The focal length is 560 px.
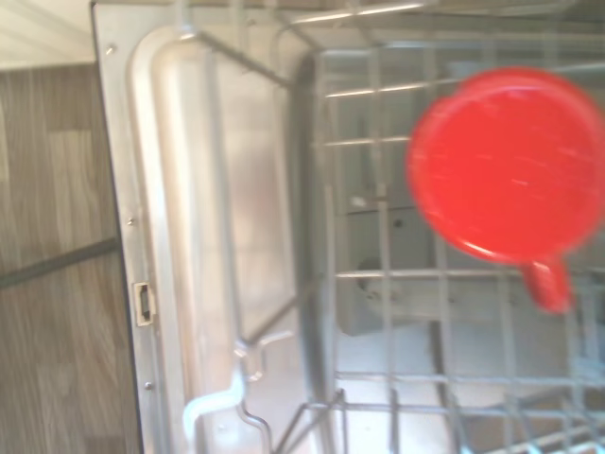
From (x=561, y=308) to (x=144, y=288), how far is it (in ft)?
0.959

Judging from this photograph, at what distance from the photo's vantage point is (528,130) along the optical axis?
0.229 meters

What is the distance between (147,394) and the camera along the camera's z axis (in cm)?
43.3

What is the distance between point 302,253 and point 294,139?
0.288ft

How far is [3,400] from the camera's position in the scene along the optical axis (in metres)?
0.975

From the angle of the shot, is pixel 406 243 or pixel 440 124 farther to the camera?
pixel 406 243

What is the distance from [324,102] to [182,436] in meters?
0.276

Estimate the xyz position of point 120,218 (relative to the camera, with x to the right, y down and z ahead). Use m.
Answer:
(-0.140, -0.009, 0.419)

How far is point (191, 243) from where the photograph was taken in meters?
0.404

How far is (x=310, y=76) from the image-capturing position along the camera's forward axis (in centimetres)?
44.3

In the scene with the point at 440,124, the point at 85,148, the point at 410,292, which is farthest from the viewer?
the point at 85,148

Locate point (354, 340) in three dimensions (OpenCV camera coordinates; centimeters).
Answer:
(3.6, 9.1, 46.5)

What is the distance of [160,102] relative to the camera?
38.7cm

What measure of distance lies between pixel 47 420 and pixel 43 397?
0.134ft

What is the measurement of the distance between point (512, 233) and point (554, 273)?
0.089ft

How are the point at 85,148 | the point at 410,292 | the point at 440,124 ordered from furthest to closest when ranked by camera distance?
1. the point at 85,148
2. the point at 410,292
3. the point at 440,124

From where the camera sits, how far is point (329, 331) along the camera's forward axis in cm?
45.6

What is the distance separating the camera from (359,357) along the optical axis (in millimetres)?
469

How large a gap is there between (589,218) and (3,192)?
3.069ft

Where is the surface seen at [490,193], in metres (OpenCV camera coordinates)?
(0.074, -0.015, 0.234)

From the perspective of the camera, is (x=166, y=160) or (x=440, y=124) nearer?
(x=440, y=124)

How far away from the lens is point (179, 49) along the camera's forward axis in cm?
38.3

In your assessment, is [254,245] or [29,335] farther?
[29,335]
